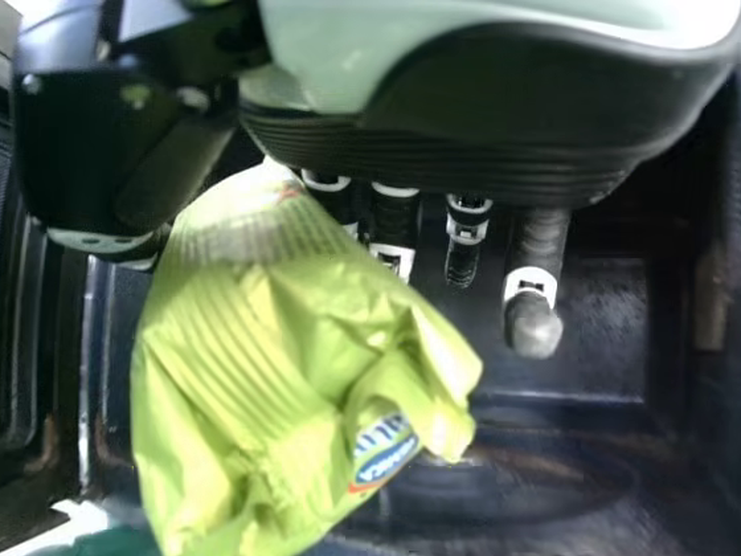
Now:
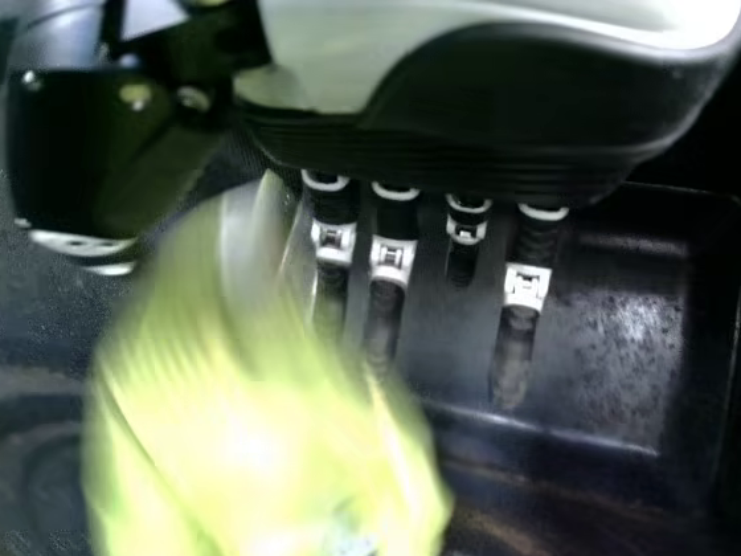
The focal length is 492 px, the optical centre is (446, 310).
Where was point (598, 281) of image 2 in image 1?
[587, 289]
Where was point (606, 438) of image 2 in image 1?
[608, 395]
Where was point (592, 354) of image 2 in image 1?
[590, 340]
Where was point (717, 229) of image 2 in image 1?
[665, 243]
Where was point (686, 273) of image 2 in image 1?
[647, 277]
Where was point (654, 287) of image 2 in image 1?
[626, 289]
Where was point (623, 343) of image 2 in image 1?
[611, 330]
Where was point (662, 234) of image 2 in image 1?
[627, 251]
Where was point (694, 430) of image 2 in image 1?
[664, 382]
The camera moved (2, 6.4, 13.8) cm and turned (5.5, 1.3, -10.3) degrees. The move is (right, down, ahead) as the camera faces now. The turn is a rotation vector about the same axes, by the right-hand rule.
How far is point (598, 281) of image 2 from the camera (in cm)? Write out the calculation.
Match in image 1: (587, 289)
Lens distortion: small
Corrected for the turn = (587, 289) rotated by (-5.5, -1.3, 10.3) degrees = (573, 360)
Shift in y = 360 − 281 = 79 px
Pixels from centre = 360 − 310 = 50 px
Depth = (focal length × move down − pixels from centre × move ahead) ÷ shift = (492 × 6.4 − 50 × 13.8) ÷ 79 = (3148.8 − 690) ÷ 79 = 2458.8 ÷ 79 = 31.1 cm
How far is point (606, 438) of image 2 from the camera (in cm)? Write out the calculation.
Match in image 1: (608, 395)
Lens distortion: too large to triangulate
Depth ≈ 29.1 cm
